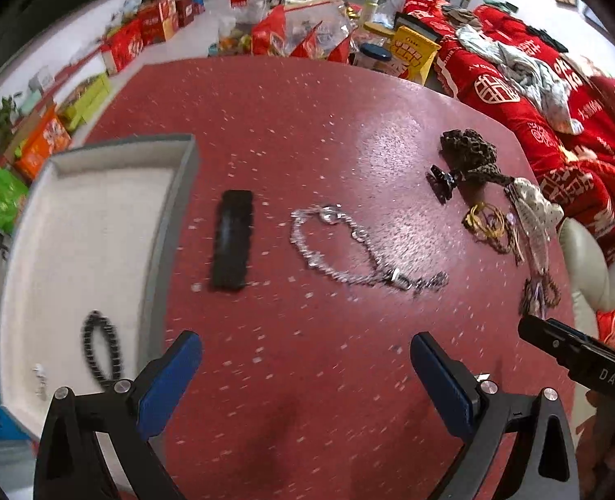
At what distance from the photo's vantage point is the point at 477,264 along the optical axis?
22.1 centimetres

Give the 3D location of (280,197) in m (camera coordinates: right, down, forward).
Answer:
(-0.023, -0.045, 0.213)

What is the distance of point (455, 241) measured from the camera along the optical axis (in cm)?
22.6

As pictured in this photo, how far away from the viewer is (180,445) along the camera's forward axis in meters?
0.13

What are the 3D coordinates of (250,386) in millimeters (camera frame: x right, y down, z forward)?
(-40, 94, 154)

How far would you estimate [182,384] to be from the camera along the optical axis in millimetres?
83

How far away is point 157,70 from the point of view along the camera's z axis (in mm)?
279

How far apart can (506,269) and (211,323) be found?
311mm

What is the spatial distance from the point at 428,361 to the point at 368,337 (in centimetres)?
9.5

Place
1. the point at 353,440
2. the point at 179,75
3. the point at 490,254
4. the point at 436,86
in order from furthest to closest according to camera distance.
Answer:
the point at 436,86, the point at 179,75, the point at 490,254, the point at 353,440

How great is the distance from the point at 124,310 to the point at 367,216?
21.9cm

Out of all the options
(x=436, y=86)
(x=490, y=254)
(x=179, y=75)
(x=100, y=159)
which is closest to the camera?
(x=100, y=159)

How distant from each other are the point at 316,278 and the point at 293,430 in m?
0.12

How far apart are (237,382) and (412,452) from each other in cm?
15.7

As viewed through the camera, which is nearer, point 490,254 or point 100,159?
point 100,159

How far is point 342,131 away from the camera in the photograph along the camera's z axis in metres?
0.26

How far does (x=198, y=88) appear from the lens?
0.27 metres

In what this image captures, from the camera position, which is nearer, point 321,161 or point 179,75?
point 321,161

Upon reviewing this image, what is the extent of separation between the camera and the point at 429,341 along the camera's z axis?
0.09m

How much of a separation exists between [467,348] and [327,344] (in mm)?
136

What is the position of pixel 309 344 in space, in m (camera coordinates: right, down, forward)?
(0.002, 0.067, 0.171)

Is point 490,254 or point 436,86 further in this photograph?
point 436,86

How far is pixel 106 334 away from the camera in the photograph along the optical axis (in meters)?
0.14
